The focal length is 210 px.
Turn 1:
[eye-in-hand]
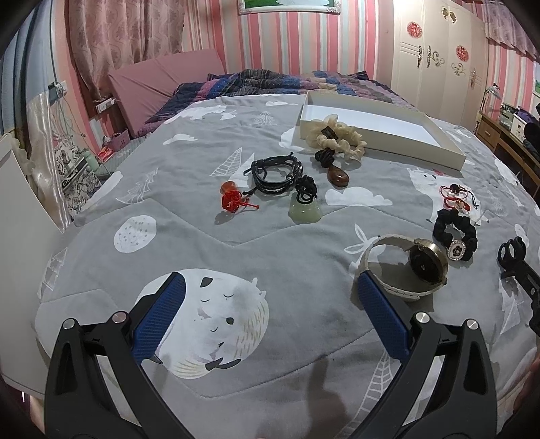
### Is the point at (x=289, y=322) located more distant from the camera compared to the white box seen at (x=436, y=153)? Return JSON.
{"estimate": false}

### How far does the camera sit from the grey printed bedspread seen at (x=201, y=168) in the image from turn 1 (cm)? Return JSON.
{"estimate_cm": 27.7}

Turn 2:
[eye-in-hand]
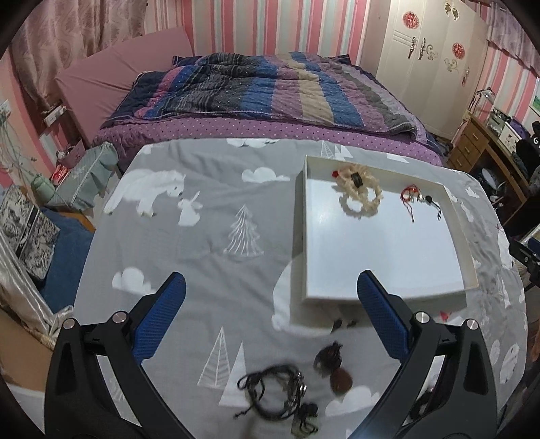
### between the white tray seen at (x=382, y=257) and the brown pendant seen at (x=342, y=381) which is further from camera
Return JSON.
{"estimate": "white tray"}

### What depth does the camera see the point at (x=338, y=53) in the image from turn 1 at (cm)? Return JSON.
{"estimate_cm": 204.5}

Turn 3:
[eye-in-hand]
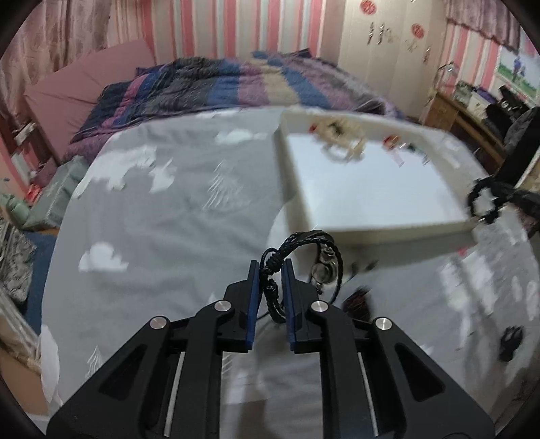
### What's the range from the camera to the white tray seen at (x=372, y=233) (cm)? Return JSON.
{"estimate_cm": 18.9}

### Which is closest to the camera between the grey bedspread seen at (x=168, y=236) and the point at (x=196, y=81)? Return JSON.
{"estimate": "grey bedspread seen at (x=168, y=236)"}

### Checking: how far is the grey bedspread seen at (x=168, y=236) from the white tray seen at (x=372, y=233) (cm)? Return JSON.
{"estimate_cm": 20.7}

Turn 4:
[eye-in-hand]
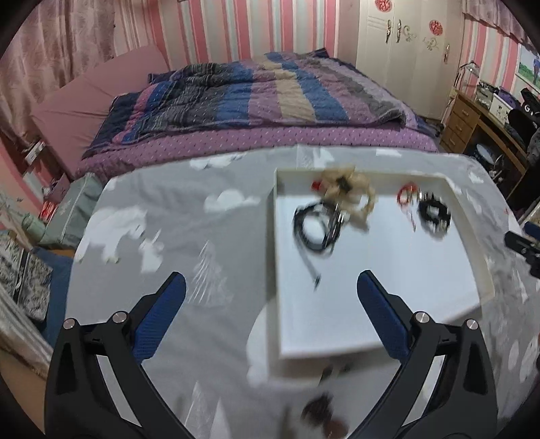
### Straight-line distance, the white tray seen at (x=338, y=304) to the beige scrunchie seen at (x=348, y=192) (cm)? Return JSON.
{"estimate_cm": 15.6}

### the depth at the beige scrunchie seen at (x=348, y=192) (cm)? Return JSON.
{"estimate_cm": 28.4}

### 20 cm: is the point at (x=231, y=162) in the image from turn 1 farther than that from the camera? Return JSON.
{"estimate": true}

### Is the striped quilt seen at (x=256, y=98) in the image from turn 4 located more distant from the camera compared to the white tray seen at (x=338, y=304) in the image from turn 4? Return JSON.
{"estimate": true}

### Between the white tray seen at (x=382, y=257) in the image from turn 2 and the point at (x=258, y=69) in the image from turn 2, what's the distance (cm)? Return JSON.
{"estimate_cm": 153.3}

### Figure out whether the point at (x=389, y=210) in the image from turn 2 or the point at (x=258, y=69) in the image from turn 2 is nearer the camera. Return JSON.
{"estimate": "point at (x=389, y=210) in the image from turn 2"}

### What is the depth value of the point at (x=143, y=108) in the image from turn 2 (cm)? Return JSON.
{"estimate_cm": 99.5}

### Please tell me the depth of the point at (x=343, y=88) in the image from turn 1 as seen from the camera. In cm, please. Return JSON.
{"estimate_cm": 148.4}

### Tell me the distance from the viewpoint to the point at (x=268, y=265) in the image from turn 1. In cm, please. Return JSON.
{"estimate_cm": 17.2}

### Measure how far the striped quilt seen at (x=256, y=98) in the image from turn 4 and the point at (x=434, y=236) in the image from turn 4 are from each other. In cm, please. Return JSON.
{"estimate_cm": 109.9}

